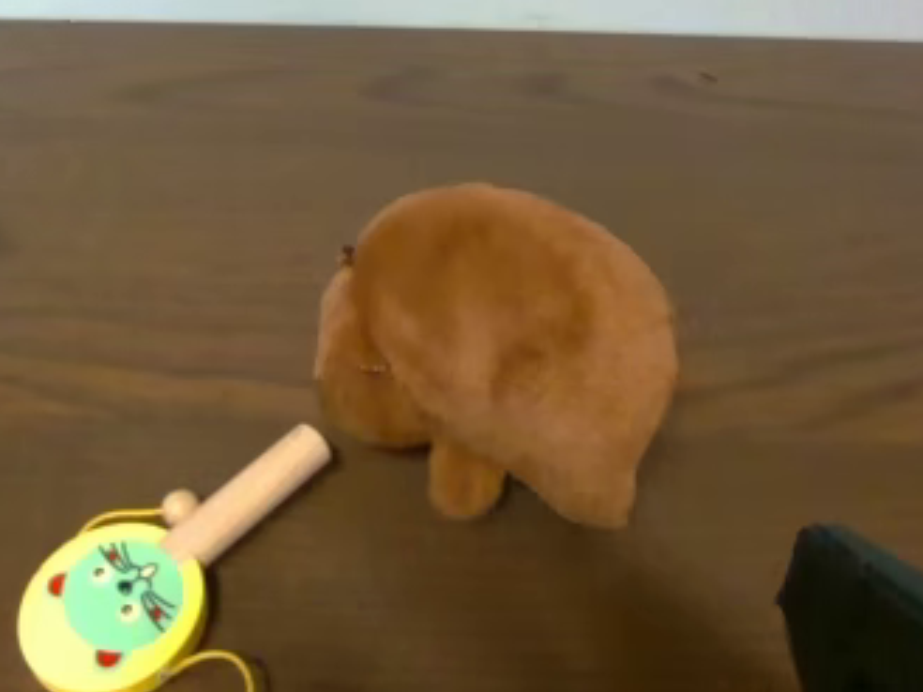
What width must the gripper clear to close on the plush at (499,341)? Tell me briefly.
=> Just about 10.6 cm.
